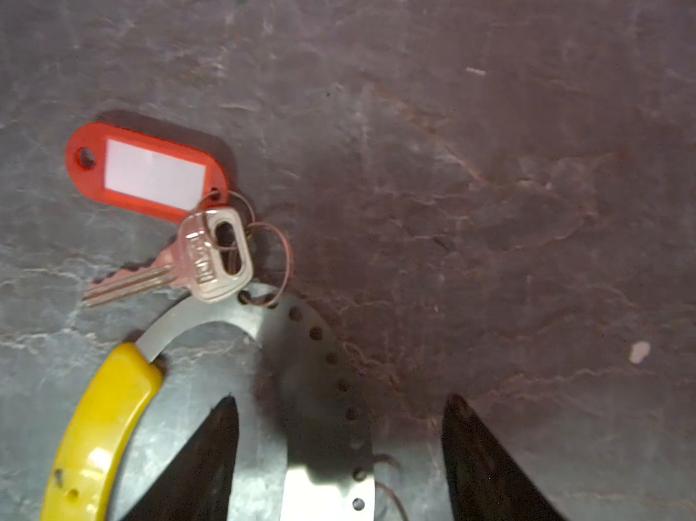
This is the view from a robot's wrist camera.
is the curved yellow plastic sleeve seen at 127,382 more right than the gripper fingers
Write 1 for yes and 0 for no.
0
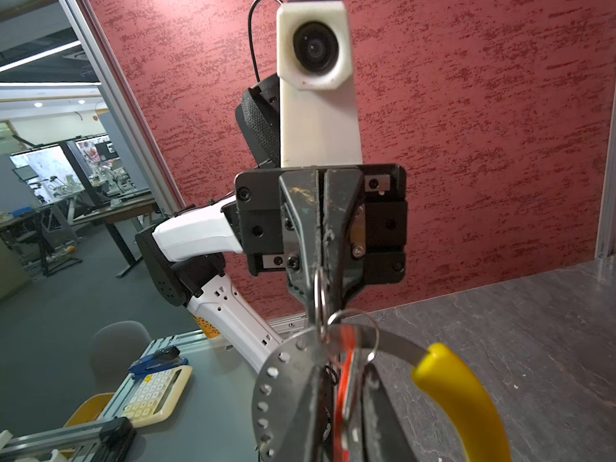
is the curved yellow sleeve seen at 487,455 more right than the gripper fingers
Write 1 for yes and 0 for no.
1
